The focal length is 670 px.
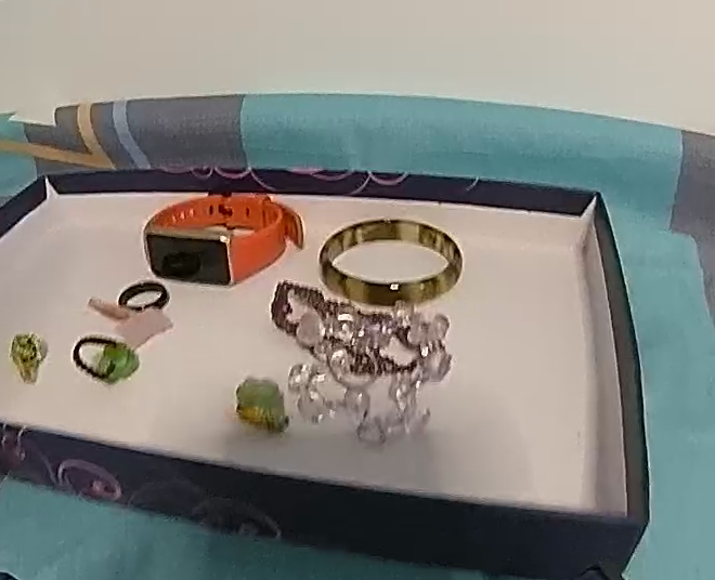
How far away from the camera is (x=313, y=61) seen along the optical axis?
1.255 ft

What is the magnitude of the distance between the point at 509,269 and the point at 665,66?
16.4 cm

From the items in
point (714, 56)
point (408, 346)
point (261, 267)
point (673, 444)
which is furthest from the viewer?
point (714, 56)

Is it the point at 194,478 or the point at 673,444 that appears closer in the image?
the point at 194,478

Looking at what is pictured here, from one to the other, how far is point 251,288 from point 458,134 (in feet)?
0.51

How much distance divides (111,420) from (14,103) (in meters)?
0.34

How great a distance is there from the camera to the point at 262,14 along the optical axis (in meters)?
0.37

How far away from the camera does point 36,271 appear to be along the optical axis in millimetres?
312

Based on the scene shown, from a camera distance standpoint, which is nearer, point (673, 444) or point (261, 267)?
point (673, 444)

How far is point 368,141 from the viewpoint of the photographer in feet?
1.23

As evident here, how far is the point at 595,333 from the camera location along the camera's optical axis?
25.1 centimetres

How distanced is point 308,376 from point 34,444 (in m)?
0.10

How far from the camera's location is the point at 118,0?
1.266 ft

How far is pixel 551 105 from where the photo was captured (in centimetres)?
36.0

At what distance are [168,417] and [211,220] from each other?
13.9 cm

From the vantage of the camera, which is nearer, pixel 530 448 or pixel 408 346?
pixel 530 448

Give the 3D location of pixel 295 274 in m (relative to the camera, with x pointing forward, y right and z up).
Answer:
(0.292, -0.027, 0.007)

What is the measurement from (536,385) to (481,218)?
105mm

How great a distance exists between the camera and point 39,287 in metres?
0.30

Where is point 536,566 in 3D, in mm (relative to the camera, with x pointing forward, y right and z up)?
(158, 48, -70)

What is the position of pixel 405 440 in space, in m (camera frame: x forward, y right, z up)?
(0.208, 0.016, -0.048)

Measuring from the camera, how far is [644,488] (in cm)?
15.0

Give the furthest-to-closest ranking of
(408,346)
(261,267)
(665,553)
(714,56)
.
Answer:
(714,56) > (261,267) > (408,346) > (665,553)
